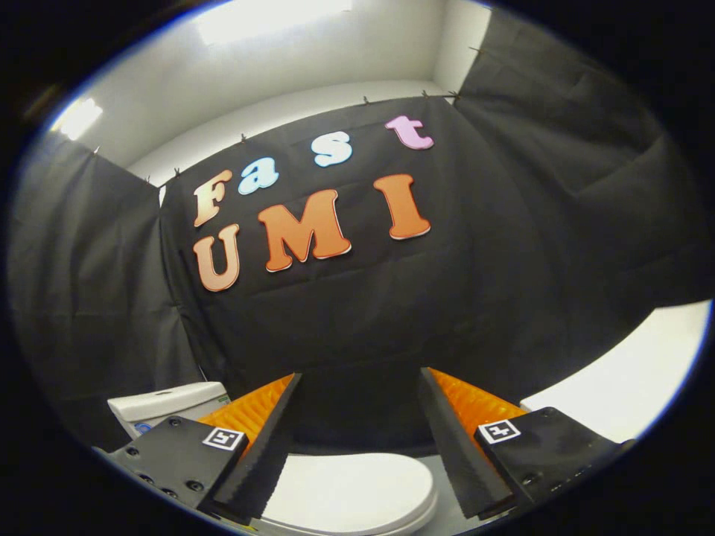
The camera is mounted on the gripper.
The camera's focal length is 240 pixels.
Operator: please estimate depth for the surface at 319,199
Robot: 110.6 cm, roughly.
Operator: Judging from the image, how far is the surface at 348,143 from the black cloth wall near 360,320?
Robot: 104.1 cm or so.
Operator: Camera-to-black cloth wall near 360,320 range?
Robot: Looks like 103.7 cm.
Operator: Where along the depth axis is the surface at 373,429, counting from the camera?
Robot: I'd estimate 101.7 cm.
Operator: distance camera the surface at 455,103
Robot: Maybe 105.6 cm.
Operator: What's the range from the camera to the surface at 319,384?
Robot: It's roughly 105.6 cm from the lens.
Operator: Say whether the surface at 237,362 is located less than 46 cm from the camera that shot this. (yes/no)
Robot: no
